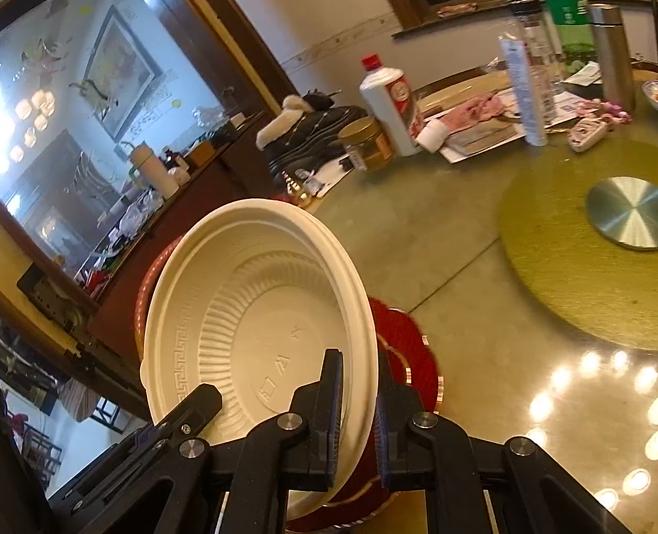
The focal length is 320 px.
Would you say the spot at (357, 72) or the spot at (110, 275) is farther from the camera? the spot at (357, 72)
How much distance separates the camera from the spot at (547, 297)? 23.6 cm
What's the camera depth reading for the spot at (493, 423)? 21.4 cm
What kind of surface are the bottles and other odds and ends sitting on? a glossy greenish-brown tabletop
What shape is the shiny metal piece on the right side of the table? round, like a disc
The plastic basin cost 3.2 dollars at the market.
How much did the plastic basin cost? 3.2 dollars
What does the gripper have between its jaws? a cream-colored plastic bowl or basin
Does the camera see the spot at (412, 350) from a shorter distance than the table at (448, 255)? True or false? true
